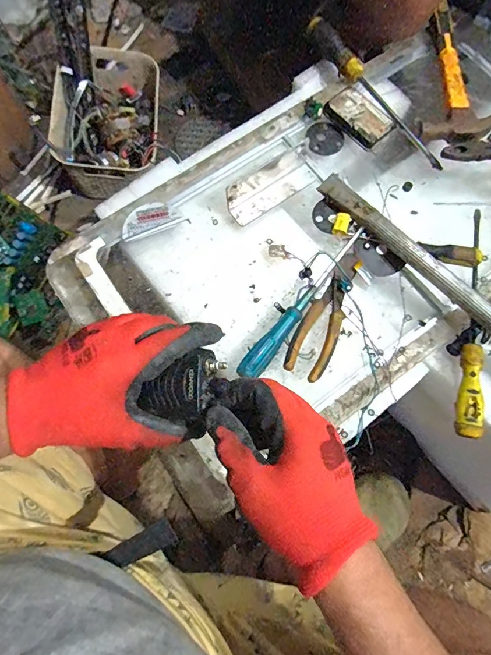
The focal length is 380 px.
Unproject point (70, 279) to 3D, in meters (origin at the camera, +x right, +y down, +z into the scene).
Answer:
(-0.229, -0.064, 0.507)

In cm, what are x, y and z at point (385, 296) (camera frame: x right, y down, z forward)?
(18.2, -4.0, 49.4)

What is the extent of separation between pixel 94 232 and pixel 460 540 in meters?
0.76

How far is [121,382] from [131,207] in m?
0.34

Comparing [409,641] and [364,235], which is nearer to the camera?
[409,641]

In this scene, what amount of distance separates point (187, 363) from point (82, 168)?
637mm

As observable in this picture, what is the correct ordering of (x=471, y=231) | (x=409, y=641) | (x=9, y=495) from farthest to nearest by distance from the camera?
(x=471, y=231) → (x=9, y=495) → (x=409, y=641)

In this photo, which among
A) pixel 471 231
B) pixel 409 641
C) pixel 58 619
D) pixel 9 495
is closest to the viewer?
pixel 409 641

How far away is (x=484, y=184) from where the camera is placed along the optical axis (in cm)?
57.3

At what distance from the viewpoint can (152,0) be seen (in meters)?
1.02

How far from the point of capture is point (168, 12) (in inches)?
39.43

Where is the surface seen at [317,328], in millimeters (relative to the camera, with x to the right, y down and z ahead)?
(90, 1, 481)

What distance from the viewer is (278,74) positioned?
843 millimetres

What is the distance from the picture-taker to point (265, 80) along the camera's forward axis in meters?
0.86

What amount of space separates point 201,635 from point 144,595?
6.4 cm

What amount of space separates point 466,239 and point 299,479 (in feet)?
1.41

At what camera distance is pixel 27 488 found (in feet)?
1.26

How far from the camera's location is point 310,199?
0.53 meters

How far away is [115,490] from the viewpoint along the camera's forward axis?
65.8cm

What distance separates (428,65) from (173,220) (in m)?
0.47

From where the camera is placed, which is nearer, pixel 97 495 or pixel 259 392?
pixel 259 392

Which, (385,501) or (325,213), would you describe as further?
(385,501)

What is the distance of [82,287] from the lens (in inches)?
19.84
